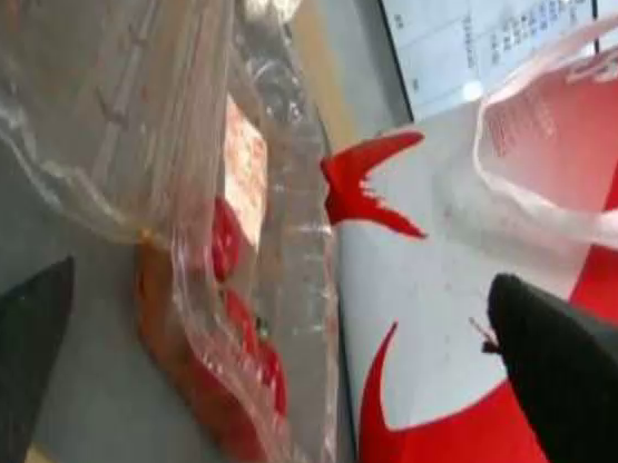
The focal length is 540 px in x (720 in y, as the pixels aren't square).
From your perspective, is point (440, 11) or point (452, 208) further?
point (440, 11)

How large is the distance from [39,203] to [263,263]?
103 mm

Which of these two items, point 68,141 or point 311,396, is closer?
point 68,141

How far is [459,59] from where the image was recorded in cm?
328.0

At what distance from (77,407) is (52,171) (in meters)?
0.042

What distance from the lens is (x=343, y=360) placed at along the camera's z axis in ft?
1.180

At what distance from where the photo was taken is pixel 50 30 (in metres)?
0.135

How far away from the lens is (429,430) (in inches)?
12.00

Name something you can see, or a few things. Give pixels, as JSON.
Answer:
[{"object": "tray", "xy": [194, 167]}]

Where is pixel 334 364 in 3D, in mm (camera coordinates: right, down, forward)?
(9, 37, 201)

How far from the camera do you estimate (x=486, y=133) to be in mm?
368

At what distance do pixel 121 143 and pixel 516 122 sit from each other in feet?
0.913

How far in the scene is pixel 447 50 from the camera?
10.638 feet

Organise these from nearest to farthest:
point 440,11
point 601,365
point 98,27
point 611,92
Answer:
point 601,365 → point 98,27 → point 611,92 → point 440,11

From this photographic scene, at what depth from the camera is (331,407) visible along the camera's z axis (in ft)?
0.624

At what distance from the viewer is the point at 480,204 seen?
33.9 centimetres

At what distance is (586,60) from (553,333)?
1.010 ft

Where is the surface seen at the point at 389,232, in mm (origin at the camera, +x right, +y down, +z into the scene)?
(52, 1, 373)
